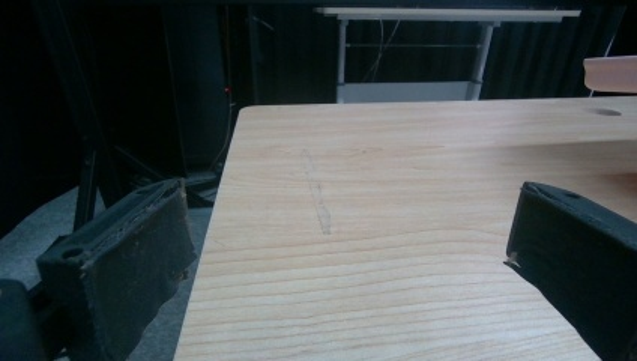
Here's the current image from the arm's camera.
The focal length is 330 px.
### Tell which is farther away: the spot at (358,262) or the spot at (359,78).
It would be the spot at (359,78).

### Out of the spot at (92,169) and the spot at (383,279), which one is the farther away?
That would be the spot at (92,169).

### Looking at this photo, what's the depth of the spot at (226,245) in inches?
Roughly 8.3 in from the viewpoint.

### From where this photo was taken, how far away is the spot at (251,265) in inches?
Roughly 7.6 in.

